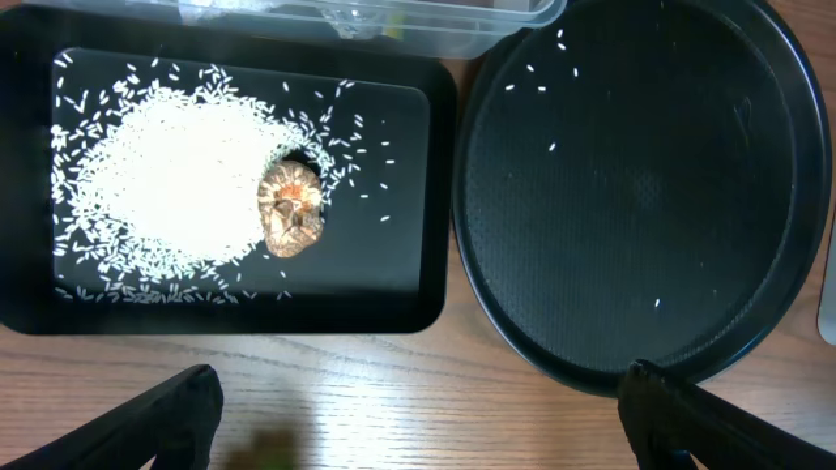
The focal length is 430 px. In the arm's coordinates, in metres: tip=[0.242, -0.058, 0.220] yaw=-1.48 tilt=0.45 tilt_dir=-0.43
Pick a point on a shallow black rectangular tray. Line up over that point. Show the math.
Shallow black rectangular tray: at (363, 281)
Spot straight below the gripper: (349, 258)
Offset right in the picture ≈ 0.010 m
Offset up in the picture ≈ -0.017 m
Picture right, in the arm's axes = (cos(yaw), sin(yaw)) = (cos(-1.48), sin(-1.48)) = (0.091, -0.996)
Picture up, in the arm's axes = (-sin(yaw), cos(yaw)) = (0.996, 0.091)
Move = offset right * picture right + offset up * picture up = 0.010 * (0.091, -0.996) + (-0.017) * (0.996, 0.091) = (-0.016, -0.012) m
Target = tip + move = (0.242, -0.058) + (-0.016, -0.012) = (0.226, -0.070) m
Length of the move = sqrt((-0.016)^2 + (-0.012)^2) = 0.02000 m
Already lined up (within 0.02 m)? 0.02000 >= 0.02, so no
